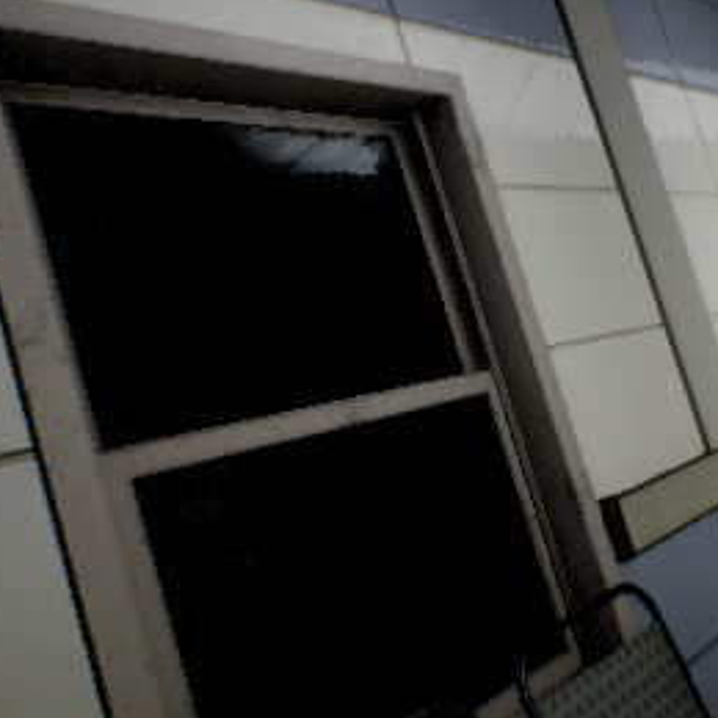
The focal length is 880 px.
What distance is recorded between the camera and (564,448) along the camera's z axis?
237cm

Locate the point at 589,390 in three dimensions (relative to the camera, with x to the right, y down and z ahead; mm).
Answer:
(700, 94, 2544)

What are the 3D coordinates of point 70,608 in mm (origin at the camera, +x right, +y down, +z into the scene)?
(-434, 399, 1563)

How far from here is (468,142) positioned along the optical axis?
8.19 ft

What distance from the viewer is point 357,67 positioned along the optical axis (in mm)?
2308

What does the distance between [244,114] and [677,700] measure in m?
1.78

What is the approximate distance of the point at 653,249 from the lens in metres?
2.94

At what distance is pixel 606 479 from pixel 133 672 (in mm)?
1412

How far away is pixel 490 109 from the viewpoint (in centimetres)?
265

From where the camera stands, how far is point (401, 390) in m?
2.25

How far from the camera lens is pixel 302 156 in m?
2.38

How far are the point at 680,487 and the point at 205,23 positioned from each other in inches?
71.8

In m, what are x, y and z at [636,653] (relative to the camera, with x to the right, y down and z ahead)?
(0.67, 0.71, 2.03)

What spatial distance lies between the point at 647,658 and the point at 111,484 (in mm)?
1263

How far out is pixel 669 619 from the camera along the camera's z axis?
2462 millimetres

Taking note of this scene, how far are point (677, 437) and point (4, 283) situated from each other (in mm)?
2009

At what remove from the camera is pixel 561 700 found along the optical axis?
73.0 inches

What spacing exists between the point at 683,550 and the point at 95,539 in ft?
5.80
